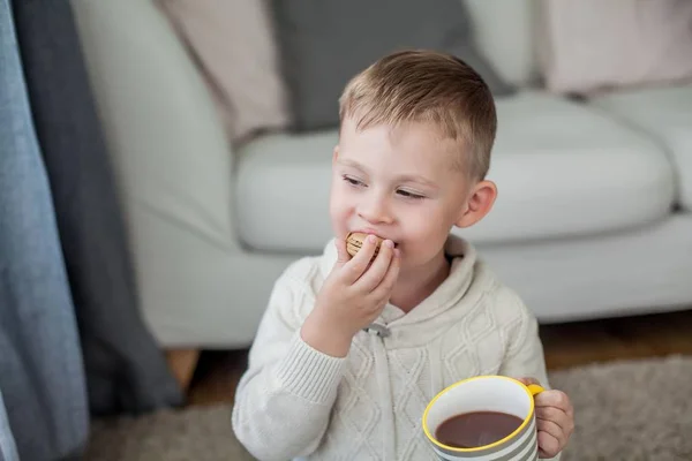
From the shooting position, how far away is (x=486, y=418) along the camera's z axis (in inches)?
29.0

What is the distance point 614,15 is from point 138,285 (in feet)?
4.09

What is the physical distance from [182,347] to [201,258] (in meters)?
0.20

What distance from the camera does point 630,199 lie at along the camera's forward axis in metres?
1.47

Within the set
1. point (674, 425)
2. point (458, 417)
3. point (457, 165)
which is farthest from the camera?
point (674, 425)

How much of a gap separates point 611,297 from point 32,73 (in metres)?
1.14

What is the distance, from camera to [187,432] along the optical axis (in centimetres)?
146

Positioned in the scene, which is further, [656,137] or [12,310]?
[656,137]

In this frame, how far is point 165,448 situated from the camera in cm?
142

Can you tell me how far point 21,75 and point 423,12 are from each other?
0.93 m

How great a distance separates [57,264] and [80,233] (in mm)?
110

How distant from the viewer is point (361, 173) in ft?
2.78

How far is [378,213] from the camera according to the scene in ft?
2.73

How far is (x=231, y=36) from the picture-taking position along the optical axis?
1697mm

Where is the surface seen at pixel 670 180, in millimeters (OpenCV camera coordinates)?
(610, -94, 1509)

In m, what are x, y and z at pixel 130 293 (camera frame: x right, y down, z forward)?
(-0.39, 0.12, 1.47)

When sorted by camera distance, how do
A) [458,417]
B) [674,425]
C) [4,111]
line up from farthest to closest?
[674,425]
[4,111]
[458,417]

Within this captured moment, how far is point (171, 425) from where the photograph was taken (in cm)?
148

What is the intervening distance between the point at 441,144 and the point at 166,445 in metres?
0.86

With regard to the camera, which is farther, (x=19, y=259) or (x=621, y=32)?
(x=621, y=32)

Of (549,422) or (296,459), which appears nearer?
(549,422)

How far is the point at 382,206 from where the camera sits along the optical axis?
2.75 ft

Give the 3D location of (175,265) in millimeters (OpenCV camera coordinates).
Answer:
(-324, 67, 1529)
